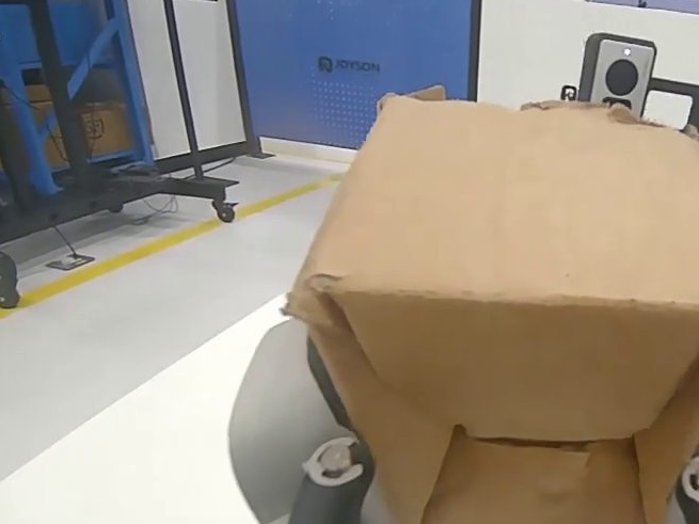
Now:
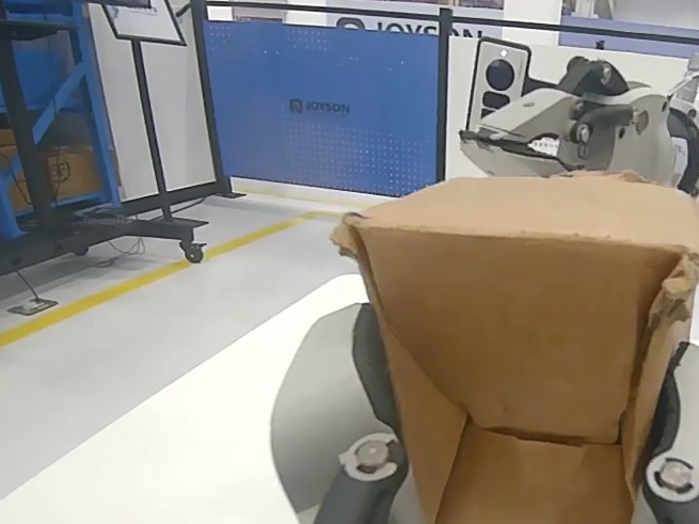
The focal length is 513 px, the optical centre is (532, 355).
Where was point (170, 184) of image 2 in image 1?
[201, 142]
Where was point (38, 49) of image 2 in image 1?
[72, 3]
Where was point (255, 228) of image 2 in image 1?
[285, 189]
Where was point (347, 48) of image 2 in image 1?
[376, 4]
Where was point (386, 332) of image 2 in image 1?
moved
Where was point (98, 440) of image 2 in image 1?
[152, 387]
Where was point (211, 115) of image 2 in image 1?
[241, 74]
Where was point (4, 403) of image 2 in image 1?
[44, 357]
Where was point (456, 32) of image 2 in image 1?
out of view
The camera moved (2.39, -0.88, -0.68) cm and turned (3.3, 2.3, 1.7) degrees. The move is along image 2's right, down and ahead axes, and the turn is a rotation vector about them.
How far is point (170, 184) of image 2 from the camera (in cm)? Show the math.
Match in image 1: (201, 142)
Lens distortion: too large to triangulate
Depth by eye ≈ 290.3 cm
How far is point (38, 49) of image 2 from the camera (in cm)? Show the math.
Match in image 1: (72, 3)
Lens distortion: too large to triangulate
Depth by eye ≈ 201.5 cm
